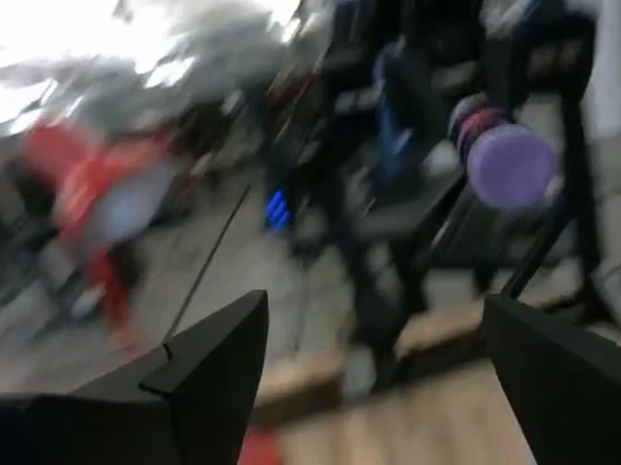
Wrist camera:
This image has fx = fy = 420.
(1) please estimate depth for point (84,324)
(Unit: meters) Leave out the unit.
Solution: 3.855
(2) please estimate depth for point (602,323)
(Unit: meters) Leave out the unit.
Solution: 0.652
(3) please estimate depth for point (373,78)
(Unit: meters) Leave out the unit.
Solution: 0.309
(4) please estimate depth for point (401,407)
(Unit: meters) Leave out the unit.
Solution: 0.650
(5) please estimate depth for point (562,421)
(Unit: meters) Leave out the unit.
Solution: 0.072
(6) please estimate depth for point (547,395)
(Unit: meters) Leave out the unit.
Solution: 0.076
